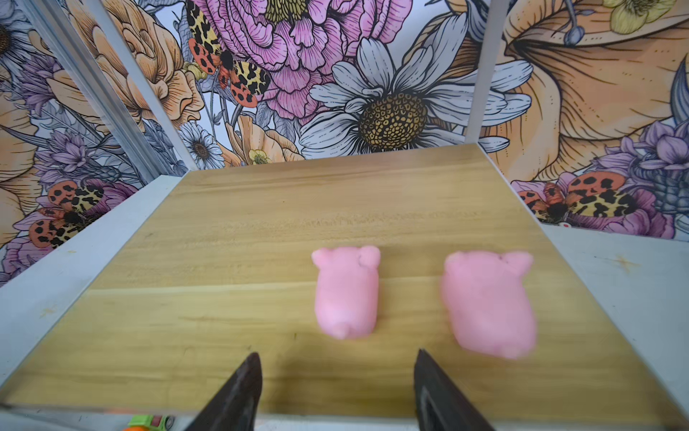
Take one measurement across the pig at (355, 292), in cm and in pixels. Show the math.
Real span ≈ 2.8 cm
Opposite edges: (315, 294), (378, 291)
Span in pixels = sqrt((378 - 315)^2 + (294 - 291)^2) = 63 px
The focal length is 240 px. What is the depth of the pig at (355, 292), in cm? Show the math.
Distance = focal length * real span / span in pixels = 240 * 2.8 / 63 = 10.7 cm
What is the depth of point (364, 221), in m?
0.169
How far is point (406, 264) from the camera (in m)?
0.139
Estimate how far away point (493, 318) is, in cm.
8.8
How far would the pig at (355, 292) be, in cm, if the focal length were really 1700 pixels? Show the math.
Distance = focal length * real span / span in pixels = 1700 * 2.8 / 63 = 75.6 cm
